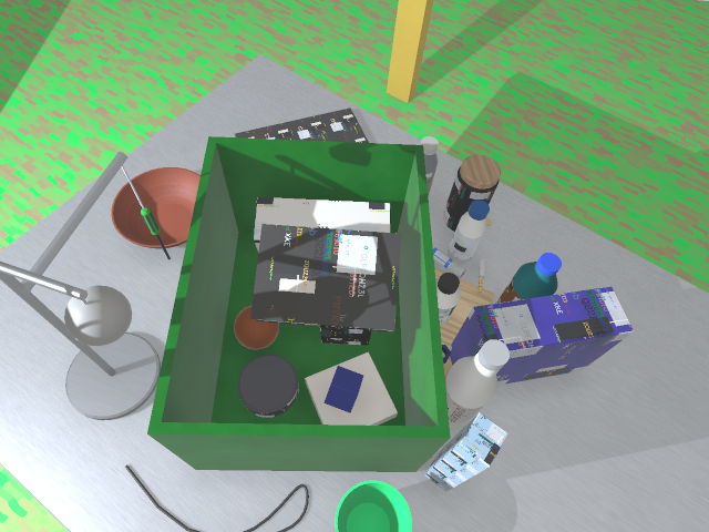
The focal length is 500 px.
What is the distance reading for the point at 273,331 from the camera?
2.403ft

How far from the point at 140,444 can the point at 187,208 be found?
40.3 centimetres

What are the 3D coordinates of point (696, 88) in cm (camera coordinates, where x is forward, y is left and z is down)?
(230.2, -157.2, -81.8)

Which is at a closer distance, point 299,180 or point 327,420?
point 327,420

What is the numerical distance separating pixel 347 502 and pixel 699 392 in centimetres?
57.3

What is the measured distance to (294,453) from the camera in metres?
0.58

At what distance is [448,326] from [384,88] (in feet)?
5.36

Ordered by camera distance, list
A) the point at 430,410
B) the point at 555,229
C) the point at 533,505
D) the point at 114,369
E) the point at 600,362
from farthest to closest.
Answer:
the point at 555,229, the point at 600,362, the point at 114,369, the point at 533,505, the point at 430,410

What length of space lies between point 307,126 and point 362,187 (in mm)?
301

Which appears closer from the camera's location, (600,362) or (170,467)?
(170,467)

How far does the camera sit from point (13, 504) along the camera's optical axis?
129.5 centimetres

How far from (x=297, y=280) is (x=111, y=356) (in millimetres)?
333

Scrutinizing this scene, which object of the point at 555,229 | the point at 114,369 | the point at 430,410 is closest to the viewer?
the point at 430,410

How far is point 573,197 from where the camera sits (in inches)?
75.83

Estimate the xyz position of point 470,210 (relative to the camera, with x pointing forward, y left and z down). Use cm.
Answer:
(76.7, -17.7, -8.6)

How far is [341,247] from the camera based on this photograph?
2.045 ft

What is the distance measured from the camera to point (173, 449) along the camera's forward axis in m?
0.56

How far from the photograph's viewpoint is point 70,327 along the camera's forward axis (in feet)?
1.47

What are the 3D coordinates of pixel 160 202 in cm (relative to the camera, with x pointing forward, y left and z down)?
(89.6, 34.8, -11.4)

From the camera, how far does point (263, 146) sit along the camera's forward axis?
27.37 inches

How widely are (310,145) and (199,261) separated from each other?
8.66 inches

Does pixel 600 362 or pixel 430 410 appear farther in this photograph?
pixel 600 362

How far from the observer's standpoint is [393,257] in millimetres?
618
